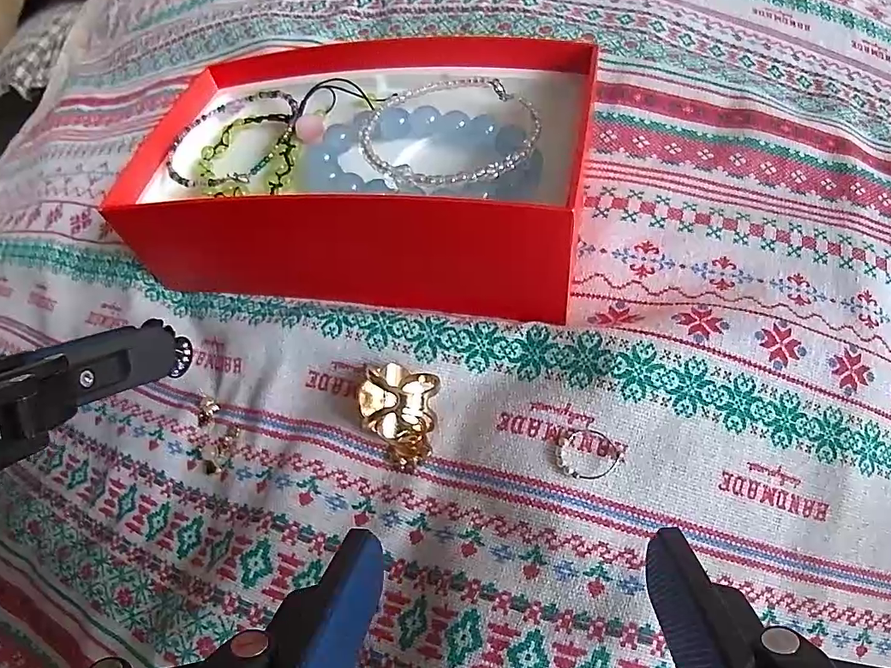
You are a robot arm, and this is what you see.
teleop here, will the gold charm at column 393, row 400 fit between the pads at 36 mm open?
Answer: Yep
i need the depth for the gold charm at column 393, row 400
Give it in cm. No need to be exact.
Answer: ~17 cm
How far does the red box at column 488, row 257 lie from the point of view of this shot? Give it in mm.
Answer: ~150 mm
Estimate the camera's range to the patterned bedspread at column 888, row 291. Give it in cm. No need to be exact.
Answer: ~17 cm
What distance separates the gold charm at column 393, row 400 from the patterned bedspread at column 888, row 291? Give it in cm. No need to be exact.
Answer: ~19 cm
